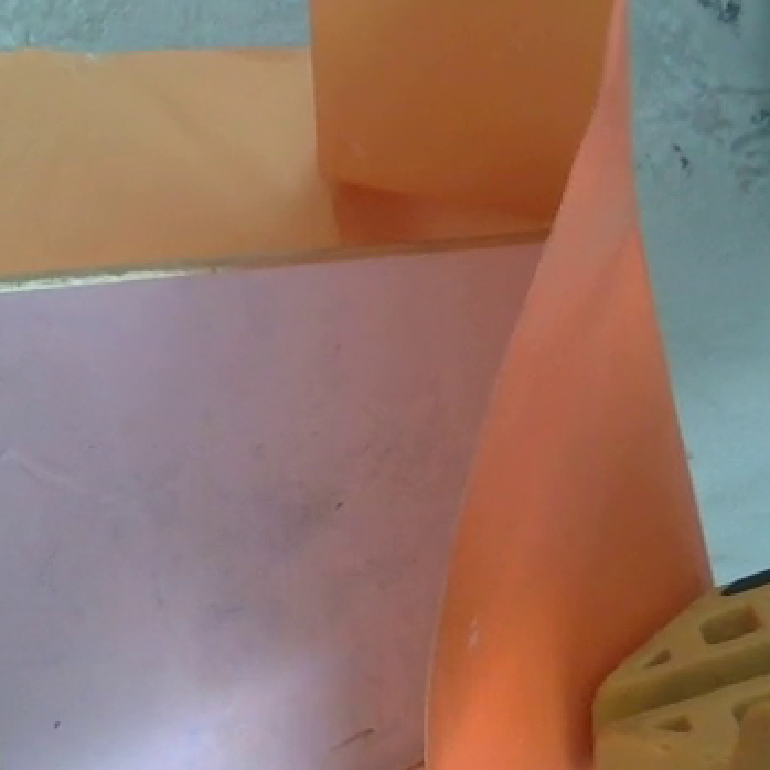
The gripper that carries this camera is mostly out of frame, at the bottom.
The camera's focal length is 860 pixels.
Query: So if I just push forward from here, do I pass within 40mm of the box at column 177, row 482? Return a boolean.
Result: true
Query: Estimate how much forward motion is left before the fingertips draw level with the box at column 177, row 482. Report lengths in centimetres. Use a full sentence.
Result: Moving straight along its axis, the tool tip reaches the level of the box at column 177, row 482 after 3.9cm.
